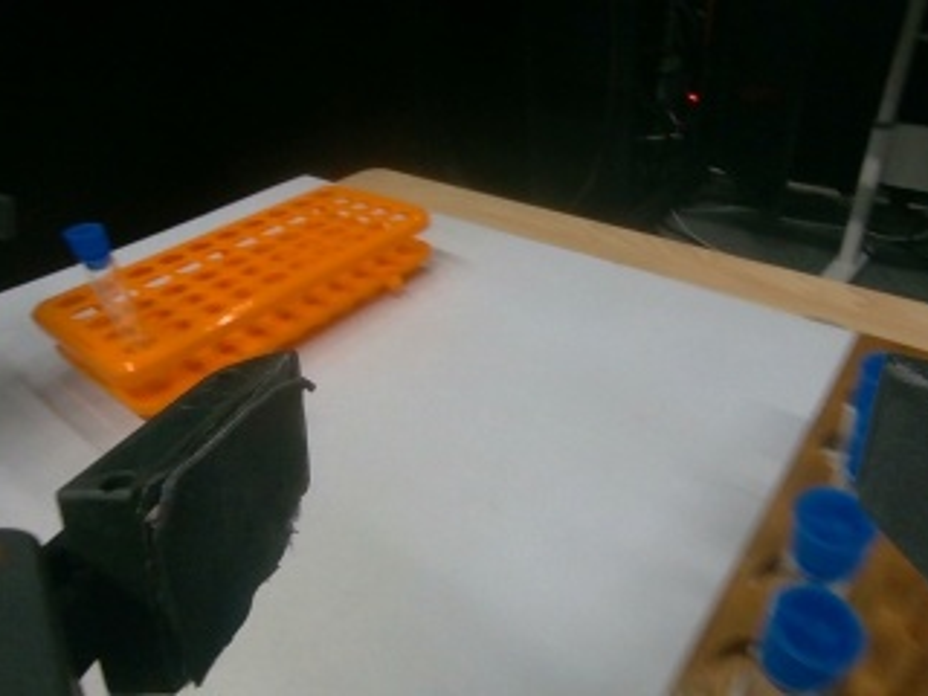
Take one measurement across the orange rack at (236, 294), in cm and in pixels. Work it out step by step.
True size: about 24.0 cm
Edges: (79, 365), (427, 220)
Size in the image = sqrt((427 - 79)^2 + (365 - 220)^2) = 377 px
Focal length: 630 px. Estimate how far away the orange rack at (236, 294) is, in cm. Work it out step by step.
Depth = focal length * true size / size in the image = 630 * 24.0 / 377 = 40.1 cm
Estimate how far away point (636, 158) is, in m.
1.734
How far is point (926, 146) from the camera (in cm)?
144.7
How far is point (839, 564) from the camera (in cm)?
13.2
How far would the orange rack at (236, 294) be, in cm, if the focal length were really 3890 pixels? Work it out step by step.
Depth = focal length * true size / size in the image = 3890 * 24.0 / 377 = 247.6 cm
